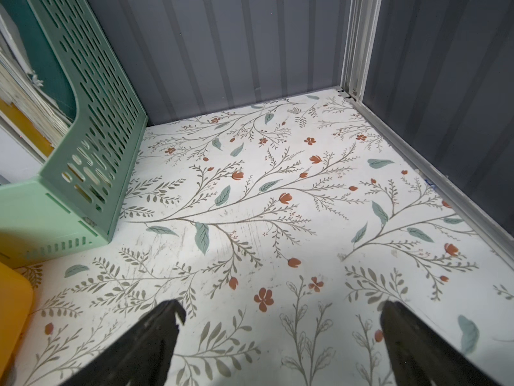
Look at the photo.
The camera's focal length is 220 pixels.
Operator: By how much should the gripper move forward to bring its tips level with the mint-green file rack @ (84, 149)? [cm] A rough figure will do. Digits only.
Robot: 15
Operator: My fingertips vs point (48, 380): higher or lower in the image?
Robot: higher
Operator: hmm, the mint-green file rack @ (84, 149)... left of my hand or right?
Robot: left
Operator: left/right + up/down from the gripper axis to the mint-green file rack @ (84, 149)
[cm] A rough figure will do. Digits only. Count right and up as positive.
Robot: -21, 2
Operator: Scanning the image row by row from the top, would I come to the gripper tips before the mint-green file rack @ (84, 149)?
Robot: no
